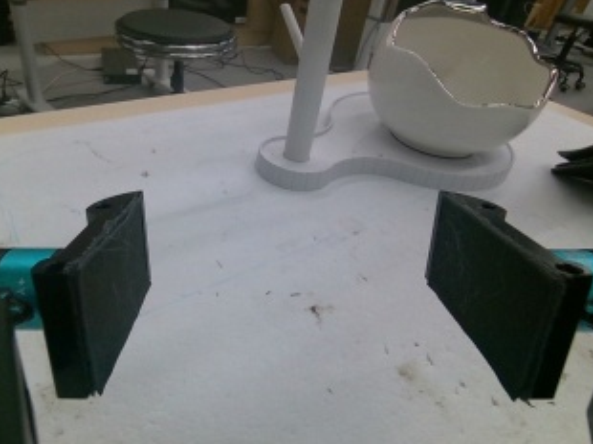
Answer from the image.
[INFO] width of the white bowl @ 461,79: 12.3 cm
